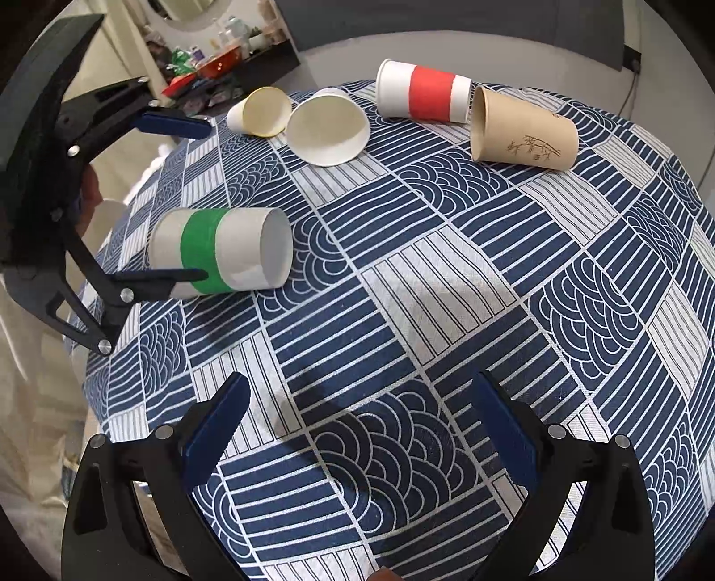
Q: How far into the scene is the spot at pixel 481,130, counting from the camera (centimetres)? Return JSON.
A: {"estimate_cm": 20}
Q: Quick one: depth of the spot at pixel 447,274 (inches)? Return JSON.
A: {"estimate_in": 6}
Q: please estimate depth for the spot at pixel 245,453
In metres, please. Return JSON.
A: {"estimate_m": 0.14}
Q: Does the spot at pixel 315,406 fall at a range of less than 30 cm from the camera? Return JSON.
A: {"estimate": true}
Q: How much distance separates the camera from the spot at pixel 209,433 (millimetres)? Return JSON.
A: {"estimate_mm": 72}
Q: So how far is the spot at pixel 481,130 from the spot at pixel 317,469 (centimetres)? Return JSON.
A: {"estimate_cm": 29}
